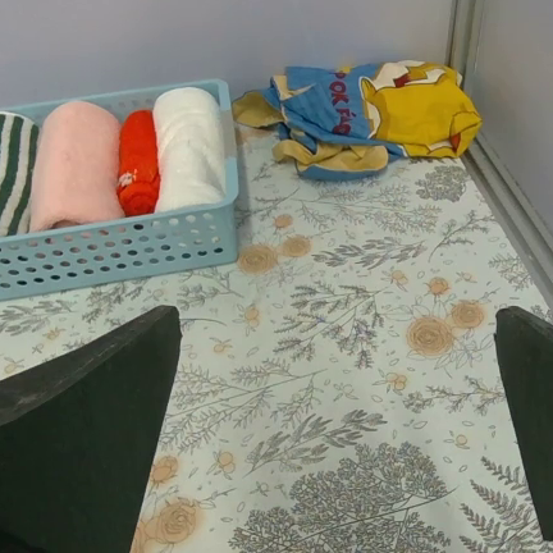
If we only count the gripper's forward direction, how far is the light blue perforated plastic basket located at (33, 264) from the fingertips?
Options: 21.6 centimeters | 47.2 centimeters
21.6 centimeters
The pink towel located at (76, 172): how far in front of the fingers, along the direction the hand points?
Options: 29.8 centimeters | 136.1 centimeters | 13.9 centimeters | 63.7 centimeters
29.8 centimeters
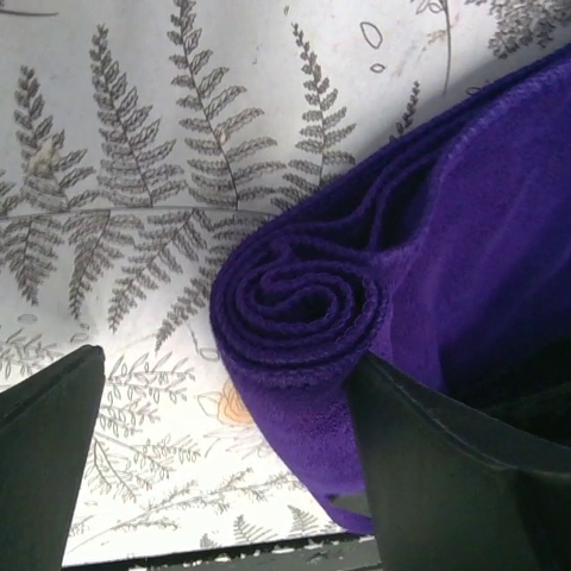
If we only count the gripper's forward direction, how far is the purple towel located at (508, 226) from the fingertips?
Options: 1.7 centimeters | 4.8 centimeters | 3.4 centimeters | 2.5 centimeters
4.8 centimeters
